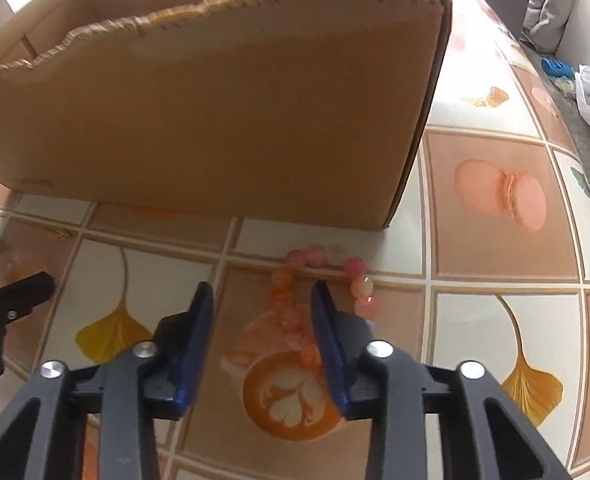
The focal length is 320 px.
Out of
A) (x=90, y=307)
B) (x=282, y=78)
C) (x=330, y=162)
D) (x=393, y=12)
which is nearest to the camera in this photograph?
(x=393, y=12)

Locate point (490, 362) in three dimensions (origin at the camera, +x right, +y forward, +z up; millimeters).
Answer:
(88, 115, -56)

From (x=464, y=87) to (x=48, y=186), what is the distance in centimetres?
30.0

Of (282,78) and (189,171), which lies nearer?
(282,78)

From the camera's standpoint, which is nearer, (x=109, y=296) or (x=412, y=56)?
(x=412, y=56)

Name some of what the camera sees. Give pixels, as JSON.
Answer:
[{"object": "pink bead bracelet", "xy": [303, 297]}]

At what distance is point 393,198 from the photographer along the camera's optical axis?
12.4 centimetres

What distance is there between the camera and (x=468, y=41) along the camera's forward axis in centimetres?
21.9

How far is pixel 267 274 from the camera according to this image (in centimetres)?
14.5

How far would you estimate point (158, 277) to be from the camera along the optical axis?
147 millimetres

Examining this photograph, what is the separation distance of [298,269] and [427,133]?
113 millimetres

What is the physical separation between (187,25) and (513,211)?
0.173m

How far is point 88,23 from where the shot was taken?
22.3cm

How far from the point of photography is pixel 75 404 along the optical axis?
62 mm

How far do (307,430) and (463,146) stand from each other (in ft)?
0.564

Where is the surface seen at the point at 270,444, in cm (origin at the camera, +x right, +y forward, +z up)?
(-0.8, 11.1, -8.5)

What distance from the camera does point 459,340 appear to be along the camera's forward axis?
12.3 cm

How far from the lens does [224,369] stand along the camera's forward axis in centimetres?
12.7
